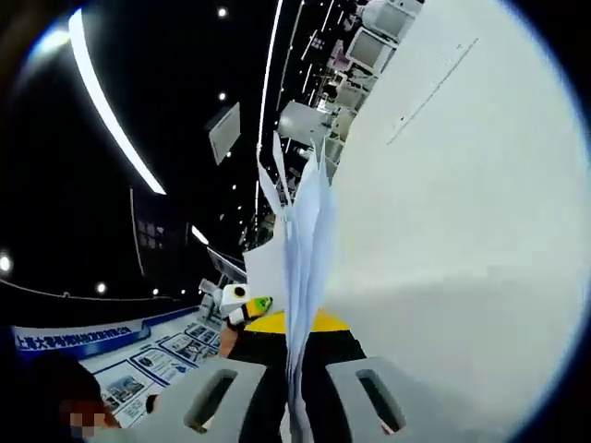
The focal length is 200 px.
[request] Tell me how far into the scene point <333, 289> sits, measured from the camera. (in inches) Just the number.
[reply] 12.7
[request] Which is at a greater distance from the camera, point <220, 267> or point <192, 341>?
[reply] point <192, 341>
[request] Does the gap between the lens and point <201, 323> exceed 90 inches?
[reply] yes
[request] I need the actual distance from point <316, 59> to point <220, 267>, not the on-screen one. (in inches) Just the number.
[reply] 111.5
